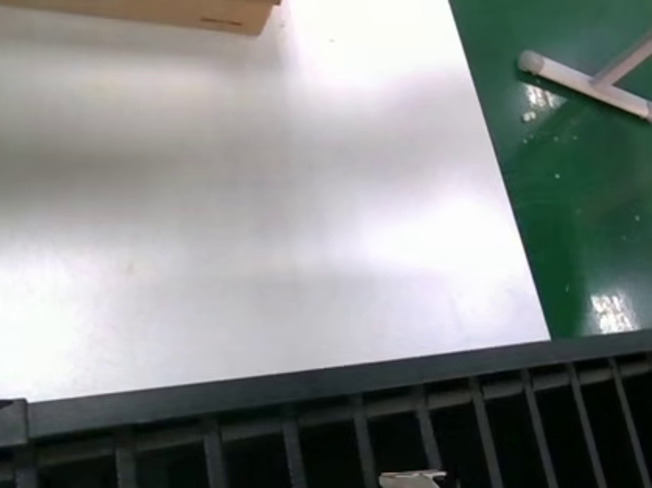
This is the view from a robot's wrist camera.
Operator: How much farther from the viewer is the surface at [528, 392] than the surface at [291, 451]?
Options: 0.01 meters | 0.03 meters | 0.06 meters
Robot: 0.06 meters
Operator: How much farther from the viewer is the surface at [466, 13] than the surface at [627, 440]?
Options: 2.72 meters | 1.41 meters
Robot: 1.41 meters
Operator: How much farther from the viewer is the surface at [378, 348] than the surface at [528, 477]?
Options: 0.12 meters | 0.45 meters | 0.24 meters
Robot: 0.12 meters
